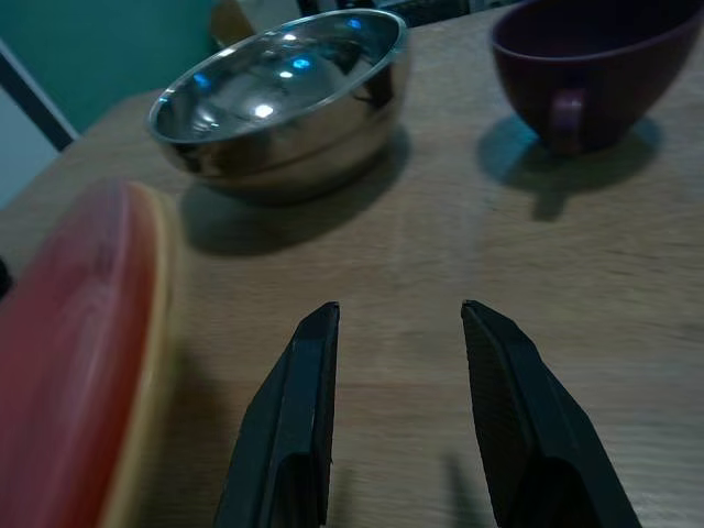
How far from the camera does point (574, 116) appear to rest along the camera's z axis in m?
0.198

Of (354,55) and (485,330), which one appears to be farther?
(354,55)

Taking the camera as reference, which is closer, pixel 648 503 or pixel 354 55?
pixel 648 503

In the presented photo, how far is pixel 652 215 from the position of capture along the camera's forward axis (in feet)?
0.666

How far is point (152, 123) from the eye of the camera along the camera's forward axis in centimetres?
28.0

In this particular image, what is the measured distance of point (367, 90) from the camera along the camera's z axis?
9.37 inches

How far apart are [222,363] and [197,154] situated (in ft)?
0.371

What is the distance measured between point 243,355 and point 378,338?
70mm

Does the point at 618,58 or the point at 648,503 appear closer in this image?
the point at 648,503

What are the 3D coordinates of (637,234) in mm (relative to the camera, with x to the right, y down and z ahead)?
(128, -10, 198)

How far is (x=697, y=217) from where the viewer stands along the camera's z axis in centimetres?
19.5

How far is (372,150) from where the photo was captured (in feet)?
0.907

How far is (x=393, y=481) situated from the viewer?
0.516ft

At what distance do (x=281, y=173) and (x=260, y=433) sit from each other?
0.200 meters

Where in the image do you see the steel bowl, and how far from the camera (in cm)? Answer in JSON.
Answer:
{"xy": [282, 98], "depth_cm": 33.9}

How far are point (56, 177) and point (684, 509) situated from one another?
1.929 ft

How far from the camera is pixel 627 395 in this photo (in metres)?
0.150

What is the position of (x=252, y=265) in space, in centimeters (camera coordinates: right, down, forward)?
(-6.0, 0.5, 27.1)

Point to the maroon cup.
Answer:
(590, 66)
